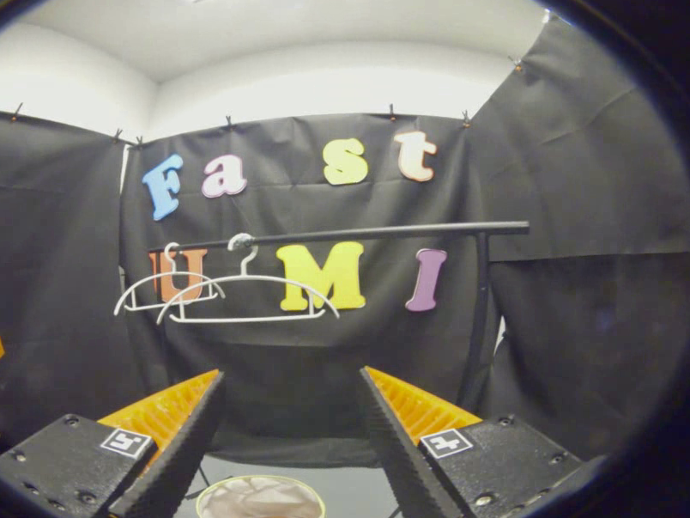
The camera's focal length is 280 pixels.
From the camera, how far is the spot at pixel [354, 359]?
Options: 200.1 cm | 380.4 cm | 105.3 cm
105.3 cm
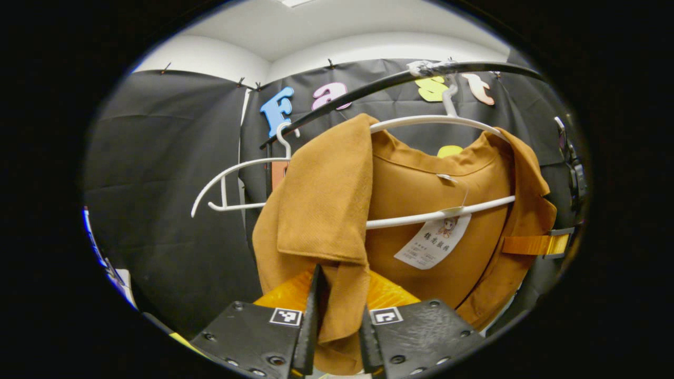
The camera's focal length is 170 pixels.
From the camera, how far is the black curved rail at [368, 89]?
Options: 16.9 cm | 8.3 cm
16.9 cm
